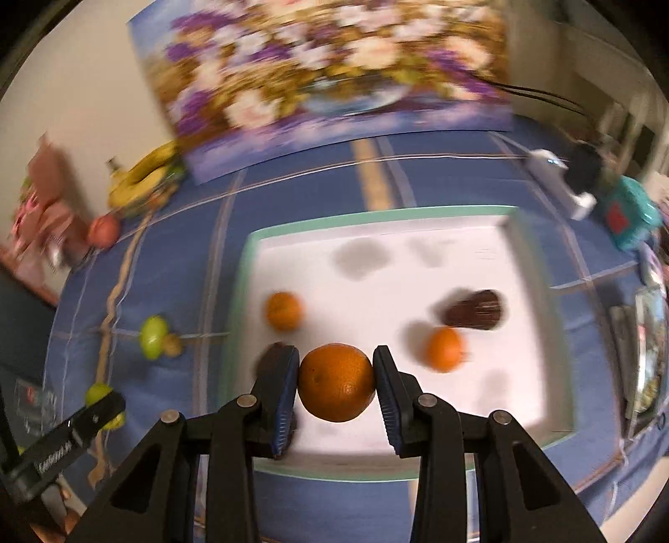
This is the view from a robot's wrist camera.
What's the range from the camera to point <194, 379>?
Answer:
About 0.225 metres from the camera.
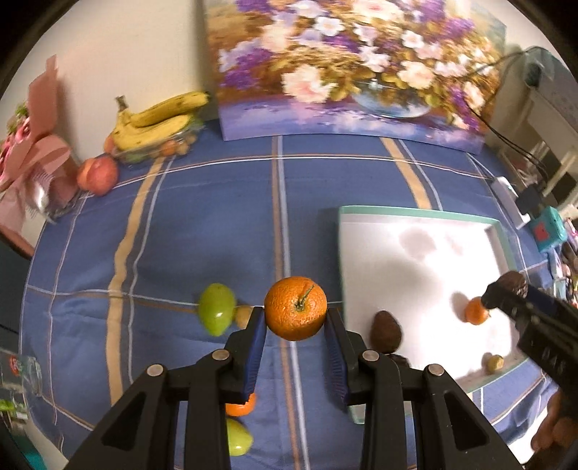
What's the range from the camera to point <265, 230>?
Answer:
About 0.262 metres from the camera.
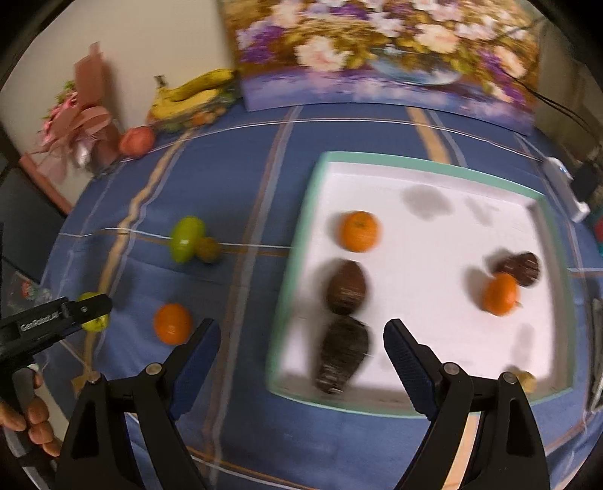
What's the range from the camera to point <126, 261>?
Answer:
About 0.245 metres from the camera.
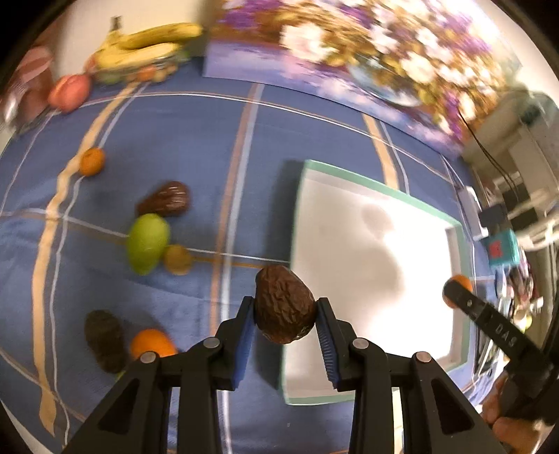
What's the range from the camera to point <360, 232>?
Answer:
About 0.230 metres from the camera.
